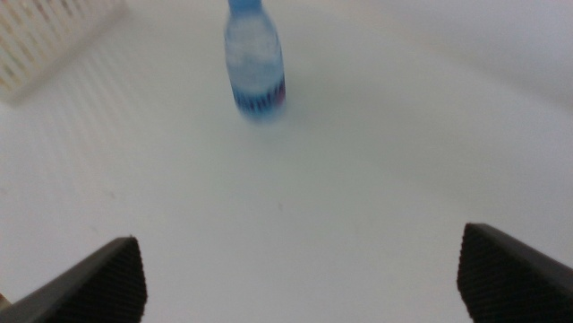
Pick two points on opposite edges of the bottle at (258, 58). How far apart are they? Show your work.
Actual size ≈ 6.2 cm
Edges: (227, 61), (281, 56)
Apparent size = √((281 - 227)² + (61 - 56)²) = 54 px
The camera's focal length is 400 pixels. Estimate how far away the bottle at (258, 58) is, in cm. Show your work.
Depth = focal length · actual size / apparent size = 400 · 6.2 / 54 = 45.9 cm
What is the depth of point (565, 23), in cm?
48.7
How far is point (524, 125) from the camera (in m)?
0.51
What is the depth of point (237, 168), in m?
0.48
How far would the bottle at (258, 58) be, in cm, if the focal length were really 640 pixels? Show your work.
Depth = focal length · actual size / apparent size = 640 · 6.2 / 54 = 73.5 cm
